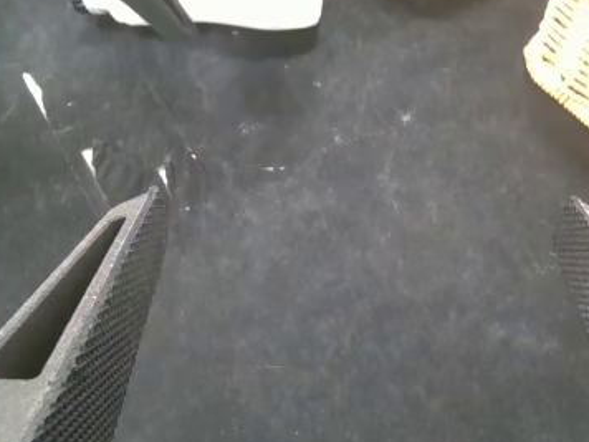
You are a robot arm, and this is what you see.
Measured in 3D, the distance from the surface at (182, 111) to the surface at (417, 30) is 14 cm.
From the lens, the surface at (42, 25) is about 35 cm away.
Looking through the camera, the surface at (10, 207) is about 29 cm away.
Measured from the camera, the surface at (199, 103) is 30 cm away.
